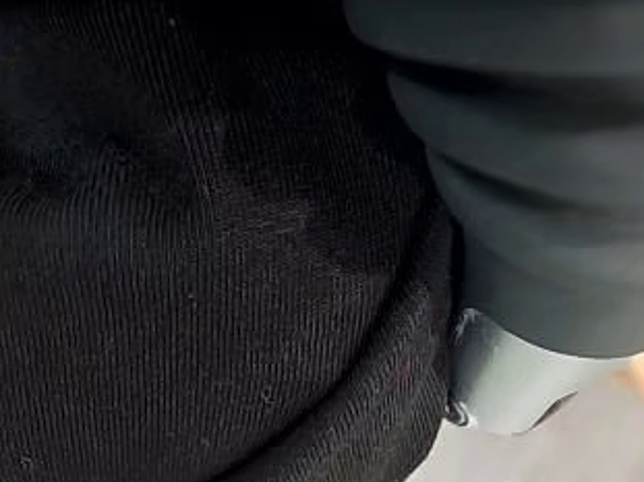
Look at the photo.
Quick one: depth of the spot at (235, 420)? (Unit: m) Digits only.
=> 0.073
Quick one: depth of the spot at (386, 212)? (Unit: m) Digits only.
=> 0.079
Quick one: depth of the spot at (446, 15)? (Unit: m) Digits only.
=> 0.052
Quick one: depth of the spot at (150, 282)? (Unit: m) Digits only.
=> 0.071
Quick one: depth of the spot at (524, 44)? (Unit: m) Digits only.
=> 0.049
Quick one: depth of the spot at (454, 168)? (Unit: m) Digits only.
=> 0.066
